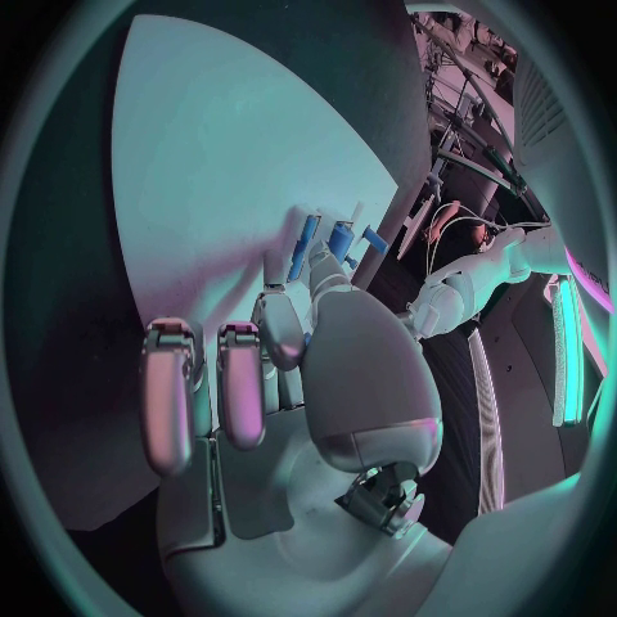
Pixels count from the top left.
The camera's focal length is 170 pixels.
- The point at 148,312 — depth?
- 7.7 centimeters.
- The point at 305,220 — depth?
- 14.0 centimeters.
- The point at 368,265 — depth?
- 48.8 centimeters.
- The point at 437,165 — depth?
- 86.7 centimeters.
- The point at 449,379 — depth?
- 135.1 centimeters.
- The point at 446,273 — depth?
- 32.2 centimeters.
